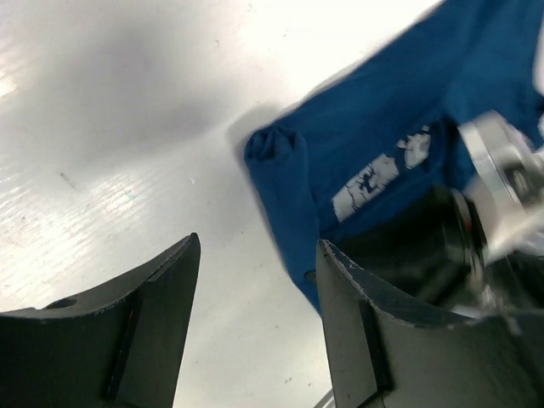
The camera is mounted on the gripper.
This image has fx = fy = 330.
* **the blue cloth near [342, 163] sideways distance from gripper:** Right 6.5 cm.
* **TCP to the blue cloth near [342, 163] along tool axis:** 12.4 cm.
